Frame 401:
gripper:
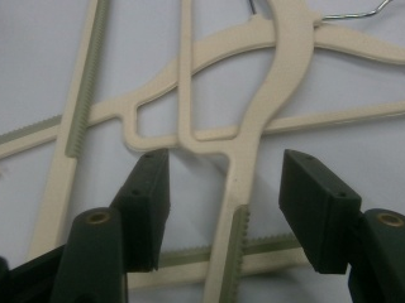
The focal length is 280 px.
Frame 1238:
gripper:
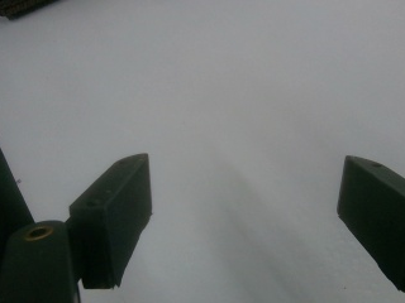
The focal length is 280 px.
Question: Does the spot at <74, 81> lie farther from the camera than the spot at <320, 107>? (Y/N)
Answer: Y

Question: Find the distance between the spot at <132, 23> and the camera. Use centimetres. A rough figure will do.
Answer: 28 cm

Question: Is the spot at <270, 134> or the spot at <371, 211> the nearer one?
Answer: the spot at <371, 211>

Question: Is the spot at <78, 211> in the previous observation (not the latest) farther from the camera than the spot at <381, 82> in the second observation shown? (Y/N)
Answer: N

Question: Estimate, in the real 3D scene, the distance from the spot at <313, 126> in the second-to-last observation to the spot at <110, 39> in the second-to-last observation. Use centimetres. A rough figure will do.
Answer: 12 cm

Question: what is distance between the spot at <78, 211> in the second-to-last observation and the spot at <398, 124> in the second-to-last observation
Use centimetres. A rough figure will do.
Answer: 15 cm

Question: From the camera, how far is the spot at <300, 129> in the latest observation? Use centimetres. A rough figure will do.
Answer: 20 cm

